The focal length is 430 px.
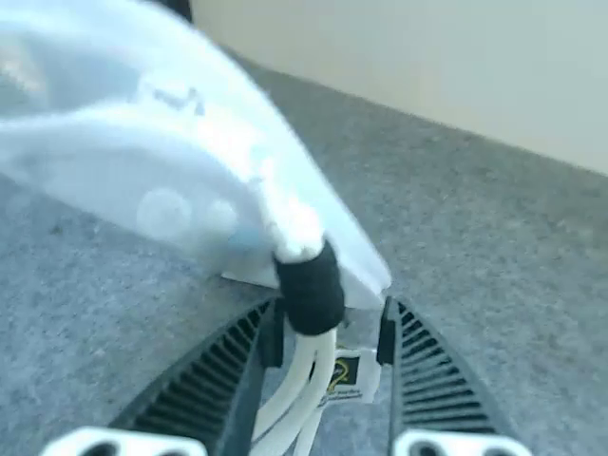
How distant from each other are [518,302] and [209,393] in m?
0.234

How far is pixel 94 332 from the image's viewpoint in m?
0.257

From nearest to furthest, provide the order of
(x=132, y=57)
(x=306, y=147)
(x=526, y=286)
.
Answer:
(x=132, y=57), (x=526, y=286), (x=306, y=147)

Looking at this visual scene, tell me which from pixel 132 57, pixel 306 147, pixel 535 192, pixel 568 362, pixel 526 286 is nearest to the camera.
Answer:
pixel 132 57

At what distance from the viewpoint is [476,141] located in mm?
420

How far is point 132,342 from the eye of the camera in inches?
9.89

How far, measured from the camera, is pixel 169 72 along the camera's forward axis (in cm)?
12.0

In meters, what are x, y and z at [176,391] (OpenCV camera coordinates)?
(-0.028, 0.033, 0.087)

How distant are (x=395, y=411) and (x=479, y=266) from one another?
231 millimetres

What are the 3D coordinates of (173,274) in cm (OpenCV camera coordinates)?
(-9.6, 3.1, 29.2)

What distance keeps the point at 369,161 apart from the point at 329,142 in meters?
0.052

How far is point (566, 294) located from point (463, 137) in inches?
8.05

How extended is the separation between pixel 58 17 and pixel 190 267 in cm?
19.9

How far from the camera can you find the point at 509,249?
305 millimetres

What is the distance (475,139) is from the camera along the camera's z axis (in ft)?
1.389

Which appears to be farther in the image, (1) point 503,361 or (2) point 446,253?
(2) point 446,253

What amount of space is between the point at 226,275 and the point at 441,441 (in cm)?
22.7

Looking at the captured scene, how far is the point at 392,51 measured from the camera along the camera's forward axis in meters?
0.464

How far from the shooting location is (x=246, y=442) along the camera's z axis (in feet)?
0.311

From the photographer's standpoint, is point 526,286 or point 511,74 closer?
point 526,286

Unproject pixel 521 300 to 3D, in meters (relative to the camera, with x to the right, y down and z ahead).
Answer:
(0.130, 0.045, 0.270)

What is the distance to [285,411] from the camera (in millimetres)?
135

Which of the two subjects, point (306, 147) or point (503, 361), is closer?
point (503, 361)
